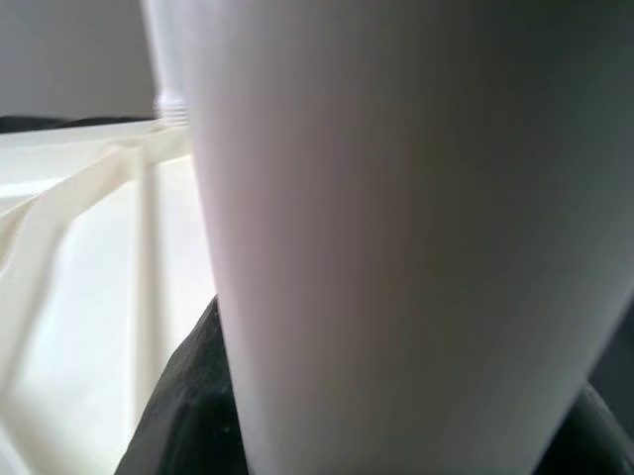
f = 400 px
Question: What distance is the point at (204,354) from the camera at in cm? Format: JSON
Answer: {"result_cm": 6.4}

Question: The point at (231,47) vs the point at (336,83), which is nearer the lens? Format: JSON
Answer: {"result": "point at (336,83)"}

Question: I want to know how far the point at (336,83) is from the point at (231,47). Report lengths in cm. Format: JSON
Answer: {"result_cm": 3.8}

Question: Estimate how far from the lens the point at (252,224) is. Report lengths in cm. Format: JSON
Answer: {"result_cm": 6.1}

